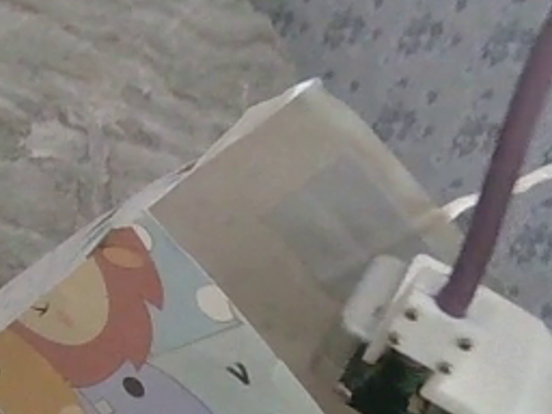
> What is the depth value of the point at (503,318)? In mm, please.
247 mm
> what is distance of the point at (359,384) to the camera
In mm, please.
224 mm
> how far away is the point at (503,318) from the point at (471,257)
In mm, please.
51 mm
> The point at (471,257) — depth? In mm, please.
203 mm
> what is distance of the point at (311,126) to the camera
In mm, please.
282 mm
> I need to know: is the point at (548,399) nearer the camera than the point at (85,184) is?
Yes
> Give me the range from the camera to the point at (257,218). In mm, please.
294 mm
